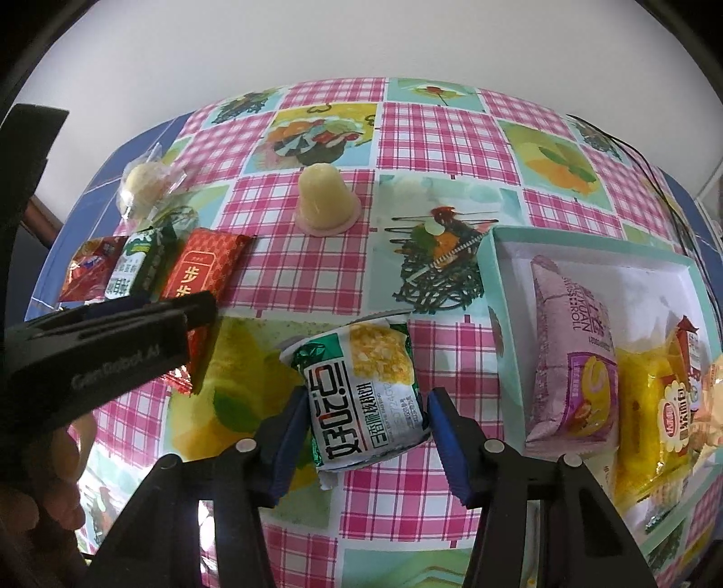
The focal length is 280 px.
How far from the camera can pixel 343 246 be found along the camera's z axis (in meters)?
0.175

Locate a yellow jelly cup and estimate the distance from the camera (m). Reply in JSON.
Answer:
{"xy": [326, 199], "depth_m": 0.160}

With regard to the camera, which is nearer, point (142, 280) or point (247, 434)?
point (247, 434)

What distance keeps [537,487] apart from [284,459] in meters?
0.077

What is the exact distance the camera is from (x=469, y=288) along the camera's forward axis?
0.524 feet

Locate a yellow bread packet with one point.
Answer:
(651,407)

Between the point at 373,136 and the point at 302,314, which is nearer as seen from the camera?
the point at 302,314

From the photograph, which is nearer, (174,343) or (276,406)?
(174,343)

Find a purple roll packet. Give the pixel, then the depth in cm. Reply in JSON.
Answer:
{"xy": [570, 344], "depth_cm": 10.3}

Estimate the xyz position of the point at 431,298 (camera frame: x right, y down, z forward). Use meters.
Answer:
(0.038, -0.011, 0.159)

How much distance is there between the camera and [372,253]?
172mm

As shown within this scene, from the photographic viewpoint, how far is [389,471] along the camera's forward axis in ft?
0.411

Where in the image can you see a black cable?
[655, 181]

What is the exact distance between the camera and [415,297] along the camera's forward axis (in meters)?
0.160

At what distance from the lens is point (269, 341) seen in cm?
15.4

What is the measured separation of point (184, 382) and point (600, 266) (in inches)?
11.86

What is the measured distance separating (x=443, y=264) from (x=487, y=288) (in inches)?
1.28

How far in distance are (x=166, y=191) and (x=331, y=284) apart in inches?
7.53

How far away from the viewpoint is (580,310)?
0.354ft

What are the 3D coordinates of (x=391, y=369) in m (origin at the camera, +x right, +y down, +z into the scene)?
(0.011, 0.022, 0.116)

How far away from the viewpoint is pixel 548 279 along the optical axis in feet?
0.408
